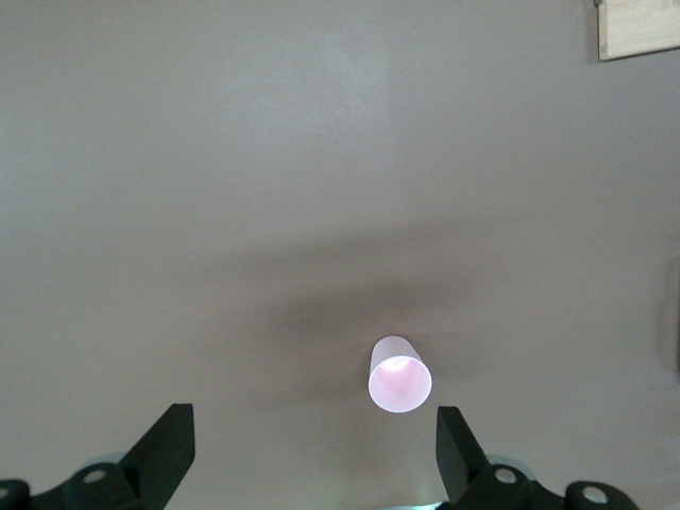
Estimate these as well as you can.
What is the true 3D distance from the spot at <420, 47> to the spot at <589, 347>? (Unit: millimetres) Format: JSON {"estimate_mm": 469}
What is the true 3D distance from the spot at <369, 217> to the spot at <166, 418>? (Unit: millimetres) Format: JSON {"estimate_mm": 418}
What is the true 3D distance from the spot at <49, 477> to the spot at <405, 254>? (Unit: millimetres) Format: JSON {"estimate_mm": 635}
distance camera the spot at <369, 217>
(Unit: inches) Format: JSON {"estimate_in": 20.9}
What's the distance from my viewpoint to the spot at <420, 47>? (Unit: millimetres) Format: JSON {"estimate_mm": 483}
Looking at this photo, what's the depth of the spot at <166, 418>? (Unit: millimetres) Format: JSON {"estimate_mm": 139}
